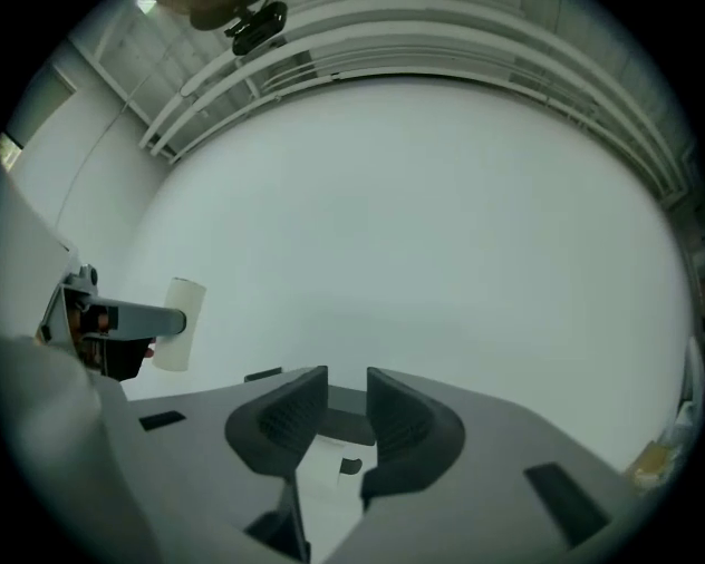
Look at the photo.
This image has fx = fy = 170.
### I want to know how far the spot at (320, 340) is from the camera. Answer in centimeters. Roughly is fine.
26 cm

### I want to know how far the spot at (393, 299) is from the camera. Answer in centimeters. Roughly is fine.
25 cm

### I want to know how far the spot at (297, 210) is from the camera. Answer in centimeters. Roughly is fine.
35 cm

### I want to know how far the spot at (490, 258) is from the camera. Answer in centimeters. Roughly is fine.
24 cm

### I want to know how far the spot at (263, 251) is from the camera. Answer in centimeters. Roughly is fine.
34 cm

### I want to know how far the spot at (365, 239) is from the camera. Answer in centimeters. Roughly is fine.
29 cm

